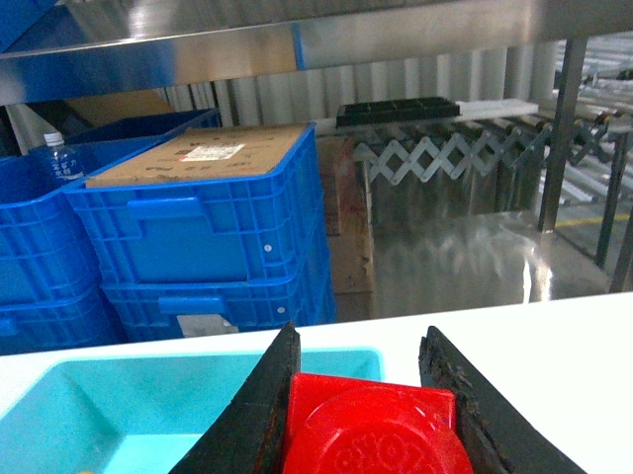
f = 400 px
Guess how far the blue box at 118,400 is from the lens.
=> The blue box at 118,400 sits 0.395 m from the camera.
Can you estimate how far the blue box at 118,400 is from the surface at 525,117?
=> Measured in 3D, the distance from the surface at 525,117 to the blue box at 118,400 is 1.602 m.
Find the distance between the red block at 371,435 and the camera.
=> In camera coordinates, the red block at 371,435 has a depth of 0.065 m.
